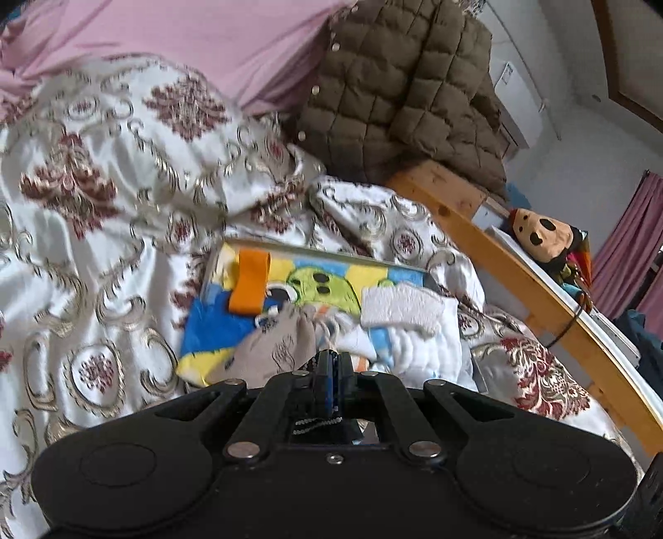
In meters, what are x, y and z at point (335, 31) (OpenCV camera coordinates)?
(-0.003, -0.733, 0.669)

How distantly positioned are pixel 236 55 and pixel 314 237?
2.142 ft

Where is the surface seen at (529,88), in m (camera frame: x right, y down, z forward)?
(1.349, -1.379, 1.517)

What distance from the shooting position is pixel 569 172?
216.5 centimetres

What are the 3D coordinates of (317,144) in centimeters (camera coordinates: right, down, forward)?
(-5.0, -36.4, 73.9)

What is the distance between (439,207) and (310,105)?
44.0 centimetres

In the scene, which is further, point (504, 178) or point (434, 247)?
point (504, 178)

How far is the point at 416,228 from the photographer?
618 millimetres

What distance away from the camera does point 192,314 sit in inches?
12.15

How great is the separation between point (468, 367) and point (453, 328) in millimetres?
68

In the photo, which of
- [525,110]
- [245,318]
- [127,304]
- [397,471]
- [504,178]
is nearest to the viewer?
[397,471]

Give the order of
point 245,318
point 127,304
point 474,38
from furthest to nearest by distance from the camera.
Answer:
1. point 474,38
2. point 245,318
3. point 127,304

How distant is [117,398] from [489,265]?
2.101ft

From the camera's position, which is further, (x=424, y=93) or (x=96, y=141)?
(x=424, y=93)

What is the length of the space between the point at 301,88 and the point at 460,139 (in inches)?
21.54

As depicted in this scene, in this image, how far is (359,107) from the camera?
69.5 centimetres

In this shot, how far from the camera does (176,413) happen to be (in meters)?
0.073

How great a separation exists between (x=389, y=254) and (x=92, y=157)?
56.1 cm

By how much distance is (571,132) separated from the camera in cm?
209.5

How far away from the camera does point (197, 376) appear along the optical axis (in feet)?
0.840

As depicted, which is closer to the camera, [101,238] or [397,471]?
[397,471]

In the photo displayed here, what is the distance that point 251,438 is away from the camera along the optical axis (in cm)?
6.3

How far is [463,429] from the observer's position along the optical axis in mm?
65
